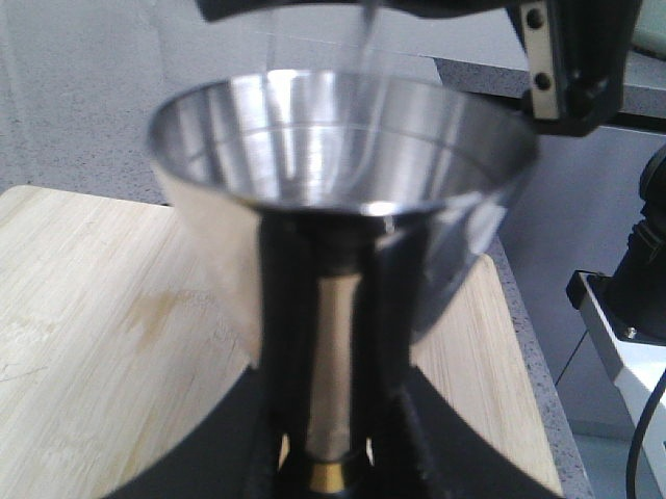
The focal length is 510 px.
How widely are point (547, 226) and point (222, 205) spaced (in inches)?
33.76

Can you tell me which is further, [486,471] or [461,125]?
[461,125]

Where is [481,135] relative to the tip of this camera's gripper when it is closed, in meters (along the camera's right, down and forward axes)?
(0.037, -0.056, 0.011)

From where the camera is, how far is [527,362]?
0.249m

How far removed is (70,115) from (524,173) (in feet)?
1.328

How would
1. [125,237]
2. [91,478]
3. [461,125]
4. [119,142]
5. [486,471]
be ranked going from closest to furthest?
[486,471], [461,125], [91,478], [125,237], [119,142]

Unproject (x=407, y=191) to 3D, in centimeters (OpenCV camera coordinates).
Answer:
(2.0, -1.0, 14.2)

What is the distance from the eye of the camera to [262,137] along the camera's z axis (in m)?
0.135

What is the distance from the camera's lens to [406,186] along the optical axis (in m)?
0.141

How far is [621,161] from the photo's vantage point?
0.770m

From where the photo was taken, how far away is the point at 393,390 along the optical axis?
0.260 feet

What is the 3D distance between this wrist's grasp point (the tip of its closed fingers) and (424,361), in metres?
0.121

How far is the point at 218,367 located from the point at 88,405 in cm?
4.8

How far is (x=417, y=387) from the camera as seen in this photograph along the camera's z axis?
8.4 centimetres

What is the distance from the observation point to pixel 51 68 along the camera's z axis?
1.617 feet

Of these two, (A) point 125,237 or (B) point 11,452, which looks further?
(A) point 125,237

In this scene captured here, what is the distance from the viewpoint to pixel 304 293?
0.215 ft

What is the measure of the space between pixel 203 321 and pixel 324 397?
17.1 centimetres

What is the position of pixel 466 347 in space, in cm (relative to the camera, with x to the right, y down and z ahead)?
(6.2, 5.5, 23.9)

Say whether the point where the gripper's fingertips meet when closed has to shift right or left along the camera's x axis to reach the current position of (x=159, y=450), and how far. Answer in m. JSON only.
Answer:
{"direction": "left", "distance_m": 0.060}

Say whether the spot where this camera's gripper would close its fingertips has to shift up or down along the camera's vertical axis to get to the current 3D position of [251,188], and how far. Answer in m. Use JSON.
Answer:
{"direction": "up", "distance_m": 0.043}

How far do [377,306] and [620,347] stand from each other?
0.422 m

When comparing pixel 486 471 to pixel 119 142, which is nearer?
pixel 486 471

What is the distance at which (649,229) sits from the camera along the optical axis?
0.394 m

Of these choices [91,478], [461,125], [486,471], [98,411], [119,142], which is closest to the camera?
[486,471]

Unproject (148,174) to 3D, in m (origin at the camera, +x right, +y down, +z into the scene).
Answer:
(-0.130, -0.038, 0.362)
